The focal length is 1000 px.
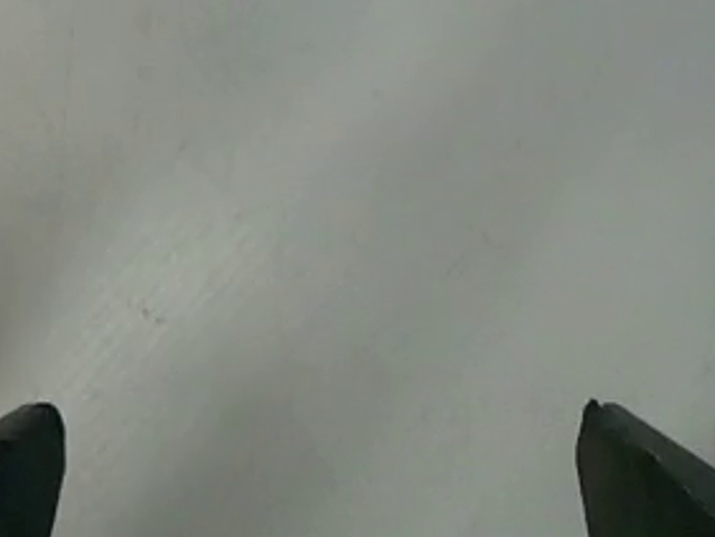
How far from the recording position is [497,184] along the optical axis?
34.3 centimetres

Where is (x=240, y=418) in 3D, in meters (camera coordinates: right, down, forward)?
(-0.034, 0.044, 0.295)

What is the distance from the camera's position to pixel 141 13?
279 mm

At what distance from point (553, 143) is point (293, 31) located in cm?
10.8

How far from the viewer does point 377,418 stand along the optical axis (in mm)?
320

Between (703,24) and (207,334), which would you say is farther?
(703,24)

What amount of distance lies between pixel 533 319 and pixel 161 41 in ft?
0.524

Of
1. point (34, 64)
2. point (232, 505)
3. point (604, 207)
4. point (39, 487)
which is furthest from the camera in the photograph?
point (604, 207)

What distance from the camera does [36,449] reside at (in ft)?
0.449

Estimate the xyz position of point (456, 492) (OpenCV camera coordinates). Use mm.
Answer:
(34, 76, 336)

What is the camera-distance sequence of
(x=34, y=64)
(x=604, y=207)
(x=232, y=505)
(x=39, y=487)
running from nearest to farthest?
1. (x=39, y=487)
2. (x=34, y=64)
3. (x=232, y=505)
4. (x=604, y=207)

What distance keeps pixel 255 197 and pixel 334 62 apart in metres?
0.051

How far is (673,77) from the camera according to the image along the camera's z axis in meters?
0.387

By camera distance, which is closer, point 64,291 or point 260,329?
point 64,291

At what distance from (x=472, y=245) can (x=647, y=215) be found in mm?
85

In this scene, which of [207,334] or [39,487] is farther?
[207,334]

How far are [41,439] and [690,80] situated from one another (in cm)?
32.4

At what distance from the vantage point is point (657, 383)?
0.383 metres

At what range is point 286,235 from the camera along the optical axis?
0.303 meters

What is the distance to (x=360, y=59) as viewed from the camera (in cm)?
31.5

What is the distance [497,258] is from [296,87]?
94 millimetres

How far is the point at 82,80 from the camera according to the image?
0.890 ft

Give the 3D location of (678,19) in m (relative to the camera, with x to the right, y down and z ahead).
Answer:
(0.128, -0.099, 0.388)
